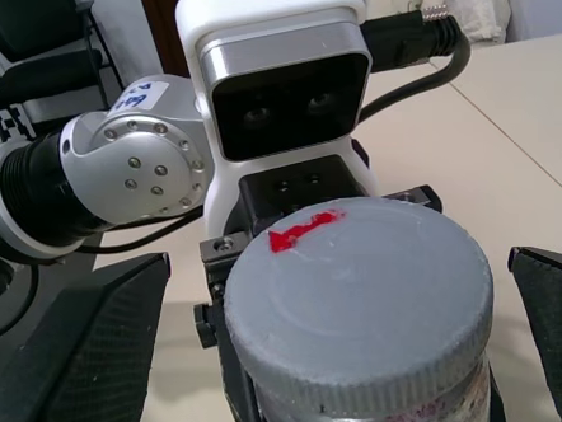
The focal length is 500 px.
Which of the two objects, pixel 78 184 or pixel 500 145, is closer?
pixel 78 184

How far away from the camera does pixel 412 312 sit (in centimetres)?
7.6

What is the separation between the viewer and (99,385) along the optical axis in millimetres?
69

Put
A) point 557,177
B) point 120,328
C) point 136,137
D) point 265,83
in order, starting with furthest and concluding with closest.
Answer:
point 557,177, point 136,137, point 265,83, point 120,328

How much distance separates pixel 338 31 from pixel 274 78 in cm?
1.9

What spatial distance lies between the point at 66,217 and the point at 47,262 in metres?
0.04

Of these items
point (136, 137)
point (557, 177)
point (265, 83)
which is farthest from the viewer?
point (557, 177)

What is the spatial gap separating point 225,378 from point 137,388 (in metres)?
0.04

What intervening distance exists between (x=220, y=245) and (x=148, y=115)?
0.09 m

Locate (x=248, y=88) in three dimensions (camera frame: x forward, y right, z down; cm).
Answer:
(12.2, -0.8, -3.0)

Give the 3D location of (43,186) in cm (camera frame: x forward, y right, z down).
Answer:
(23.5, -10.9, -1.1)

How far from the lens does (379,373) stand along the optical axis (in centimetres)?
6.9

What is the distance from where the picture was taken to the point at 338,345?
0.241ft

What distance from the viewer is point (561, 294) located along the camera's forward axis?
0.263 ft

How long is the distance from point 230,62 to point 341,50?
2.6 cm

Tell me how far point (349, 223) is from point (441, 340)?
0.098 ft

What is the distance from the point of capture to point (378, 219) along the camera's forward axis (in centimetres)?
9.4

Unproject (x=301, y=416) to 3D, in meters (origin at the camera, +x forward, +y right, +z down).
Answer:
(0.077, 0.003, 0.032)

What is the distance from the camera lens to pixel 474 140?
48.5 centimetres

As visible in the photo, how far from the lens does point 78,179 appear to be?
22.8 centimetres

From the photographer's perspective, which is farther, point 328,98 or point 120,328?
point 328,98

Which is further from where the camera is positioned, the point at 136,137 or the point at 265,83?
the point at 136,137

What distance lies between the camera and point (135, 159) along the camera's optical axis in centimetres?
22.2
